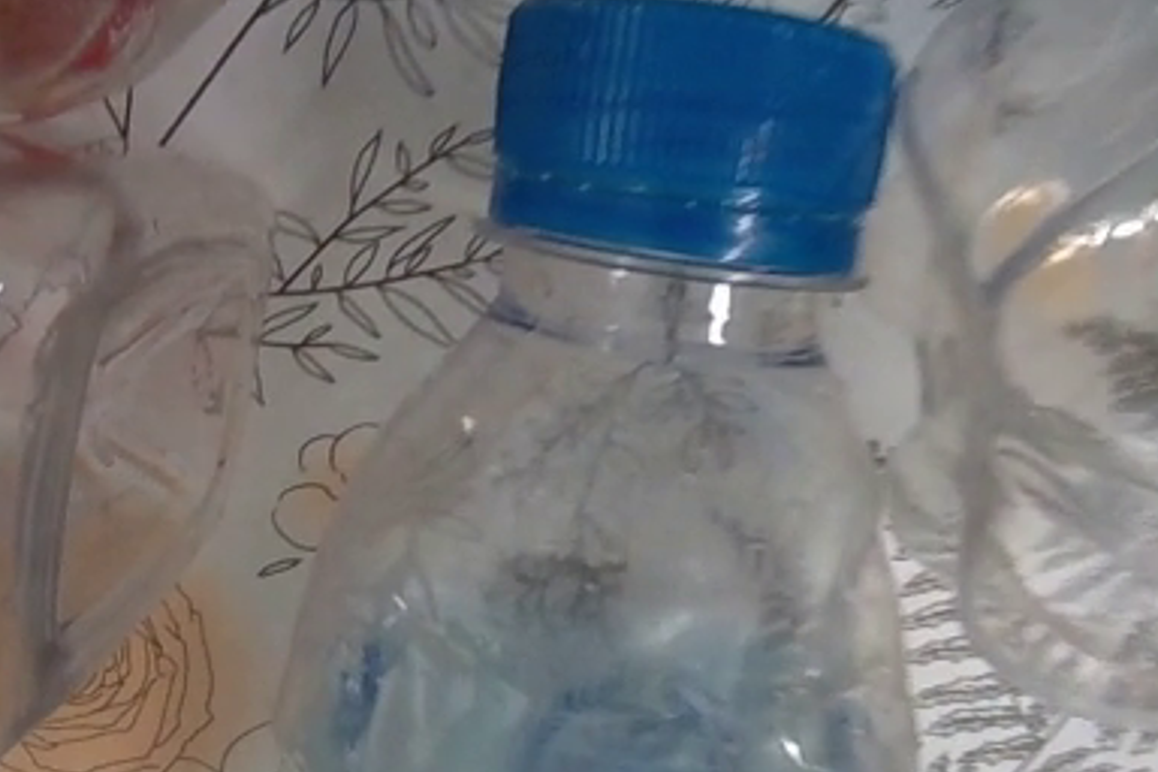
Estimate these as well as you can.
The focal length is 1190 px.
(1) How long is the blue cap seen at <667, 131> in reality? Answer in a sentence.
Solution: Measured end to end, the blue cap seen at <667, 131> is approximately 3.0 centimeters.
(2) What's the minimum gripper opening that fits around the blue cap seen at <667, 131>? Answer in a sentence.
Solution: The physical width of the blue cap seen at <667, 131> comes out to 1.8 centimeters.
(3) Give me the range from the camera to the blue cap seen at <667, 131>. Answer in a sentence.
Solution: The scene depth at the blue cap seen at <667, 131> is 8.7 centimeters.
